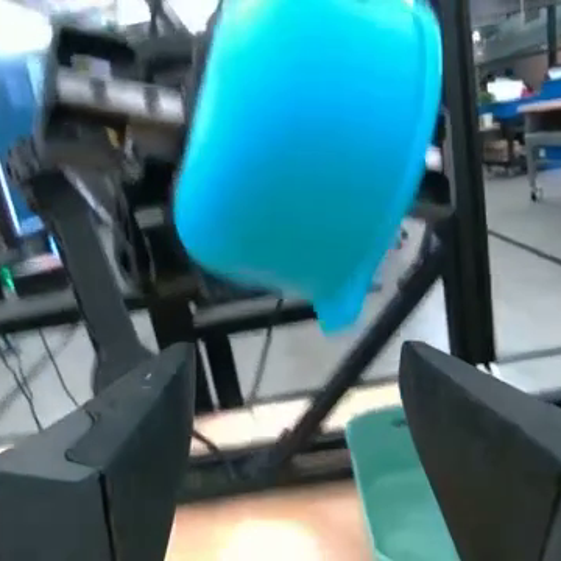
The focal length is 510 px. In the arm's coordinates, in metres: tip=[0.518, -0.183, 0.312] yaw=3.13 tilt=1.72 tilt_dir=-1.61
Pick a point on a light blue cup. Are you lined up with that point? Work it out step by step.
Light blue cup: at (315, 117)
Going straight down, the gripper lands at: (301, 373)
Error right in the image ≈ 0.011 m
Error up in the image ≈ -0.010 m, ignoring height (the point only appears above the landing spot because of the viewpoint)
Image right, in the arm's axes = (cos(yaw), sin(yaw)) = (cos(3.13), sin(3.13)) = (-1.000, 0.012)
Image up, in the arm's axes = (-sin(yaw), cos(yaw)) = (-0.012, -1.000)
Move = error right × image right + error up × image up = 0.011 × (-1.000, 0.012) + (-0.010) × (-0.012, -1.000) = (-0.011, 0.010) m
New position = tip + move = (0.518, -0.183) + (-0.011, 0.010) = (0.507, -0.173) m
Distance to move = √((-0.011)² + 0.010²) = 0.015 m
Lined up (within 0.02 m)? 0.015 < 0.02, so yes
